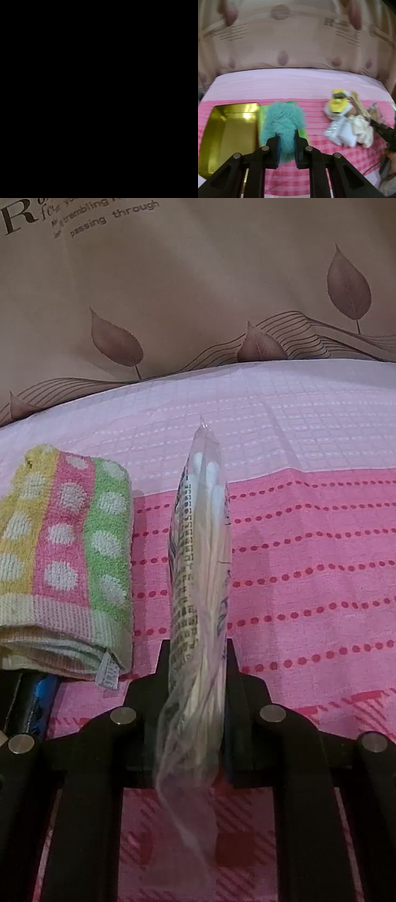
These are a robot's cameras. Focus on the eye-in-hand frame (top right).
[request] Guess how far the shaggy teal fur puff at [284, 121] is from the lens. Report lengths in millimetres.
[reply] Roughly 124mm.
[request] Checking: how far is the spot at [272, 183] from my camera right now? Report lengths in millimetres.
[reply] 142mm from the camera.
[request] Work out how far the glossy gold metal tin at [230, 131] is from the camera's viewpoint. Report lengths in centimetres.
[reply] Looks like 22.0cm.
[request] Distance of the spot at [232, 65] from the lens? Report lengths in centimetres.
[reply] It's 41.2cm away.
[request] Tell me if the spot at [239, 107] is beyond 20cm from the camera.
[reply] Yes
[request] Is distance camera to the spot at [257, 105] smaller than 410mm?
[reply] Yes
